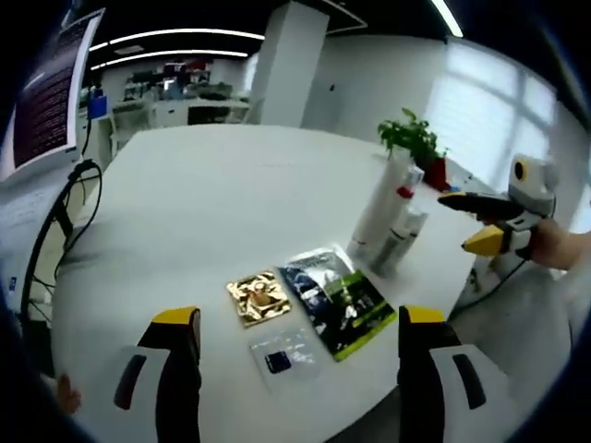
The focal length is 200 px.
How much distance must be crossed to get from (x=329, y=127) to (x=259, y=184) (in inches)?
127.00

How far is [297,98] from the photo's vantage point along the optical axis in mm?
2617

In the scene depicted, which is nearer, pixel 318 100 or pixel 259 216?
pixel 259 216

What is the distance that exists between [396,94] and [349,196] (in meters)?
2.597

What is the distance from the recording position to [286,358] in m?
0.169

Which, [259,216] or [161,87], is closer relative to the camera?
[259,216]

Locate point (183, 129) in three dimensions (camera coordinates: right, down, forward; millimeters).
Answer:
(-564, -440, 755)

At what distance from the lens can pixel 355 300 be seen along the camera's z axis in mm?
247

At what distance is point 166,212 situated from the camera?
0.298 meters

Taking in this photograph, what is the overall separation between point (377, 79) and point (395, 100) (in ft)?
1.567

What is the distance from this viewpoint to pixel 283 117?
272.5cm

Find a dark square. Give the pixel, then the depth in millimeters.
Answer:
[281, 358], 168 millimeters

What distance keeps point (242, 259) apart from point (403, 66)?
3.103 metres

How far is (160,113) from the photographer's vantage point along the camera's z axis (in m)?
1.490

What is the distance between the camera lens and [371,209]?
0.889 feet

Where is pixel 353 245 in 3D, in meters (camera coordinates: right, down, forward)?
(0.089, 0.042, 0.314)

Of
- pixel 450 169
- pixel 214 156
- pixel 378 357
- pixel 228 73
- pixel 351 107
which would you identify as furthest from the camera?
pixel 228 73

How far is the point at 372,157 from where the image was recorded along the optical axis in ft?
3.415
